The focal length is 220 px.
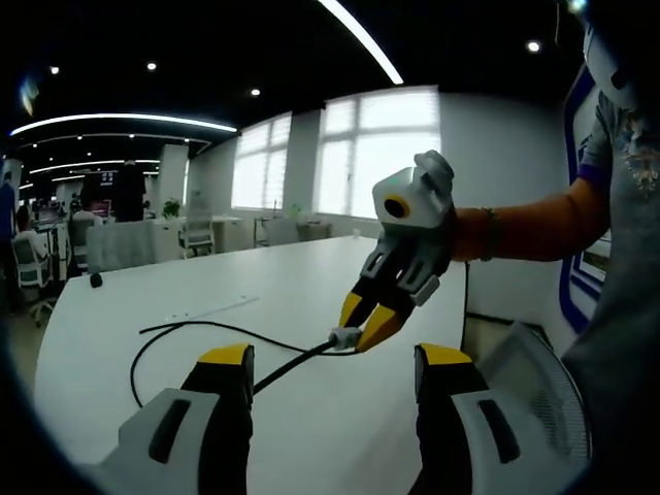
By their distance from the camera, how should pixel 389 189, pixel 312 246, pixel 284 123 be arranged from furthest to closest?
pixel 284 123 → pixel 312 246 → pixel 389 189

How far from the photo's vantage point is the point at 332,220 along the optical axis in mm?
2971

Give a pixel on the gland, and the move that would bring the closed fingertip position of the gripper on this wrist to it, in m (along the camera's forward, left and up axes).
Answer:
[343,338], offset (0.062, -0.006, -0.019)

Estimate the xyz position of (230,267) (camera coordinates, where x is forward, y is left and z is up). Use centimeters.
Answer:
(91.1, 46.3, -8.3)

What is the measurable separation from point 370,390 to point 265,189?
3.907 m

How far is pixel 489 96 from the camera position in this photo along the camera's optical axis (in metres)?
1.502

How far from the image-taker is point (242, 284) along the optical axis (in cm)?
73.8

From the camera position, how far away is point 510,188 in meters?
1.604

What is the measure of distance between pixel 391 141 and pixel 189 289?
2.570 m

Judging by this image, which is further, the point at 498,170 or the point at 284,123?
the point at 284,123

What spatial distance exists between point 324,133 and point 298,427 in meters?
3.369

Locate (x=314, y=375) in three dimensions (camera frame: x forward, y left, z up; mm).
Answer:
(344, 34, -226)

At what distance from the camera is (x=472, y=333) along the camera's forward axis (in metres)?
1.767

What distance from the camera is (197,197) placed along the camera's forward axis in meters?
4.737

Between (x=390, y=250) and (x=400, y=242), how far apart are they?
0.014m

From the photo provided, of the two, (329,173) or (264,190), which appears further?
(264,190)

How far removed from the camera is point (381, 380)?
0.337 metres

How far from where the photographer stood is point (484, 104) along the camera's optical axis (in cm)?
157.7
